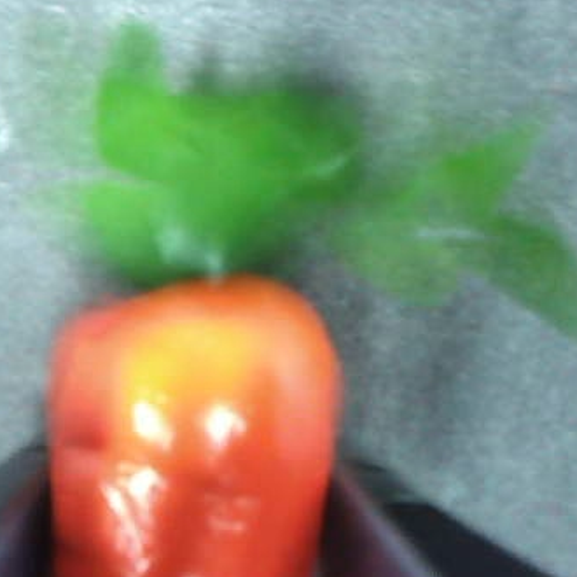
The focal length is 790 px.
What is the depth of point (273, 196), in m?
0.125
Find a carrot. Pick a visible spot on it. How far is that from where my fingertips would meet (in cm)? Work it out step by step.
Where the fingertips would meet: at (189, 441), depth ~ 13.4 cm
Carrot: at (194, 380), depth ~ 9.8 cm
Forward = object depth - fingertip depth = 9.8 - 13.4 = -3.6 cm
Right of the fingertips ~ 0.1 cm
Down from the fingertips ~ -1.5 cm
Distance = sqrt(forward**2 + right**2 + down**2) = sqrt((-3.6)**2 + 0.1**2 + (-1.5)**2) = 3.9 cm
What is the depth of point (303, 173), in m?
0.130
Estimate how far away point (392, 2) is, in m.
0.148
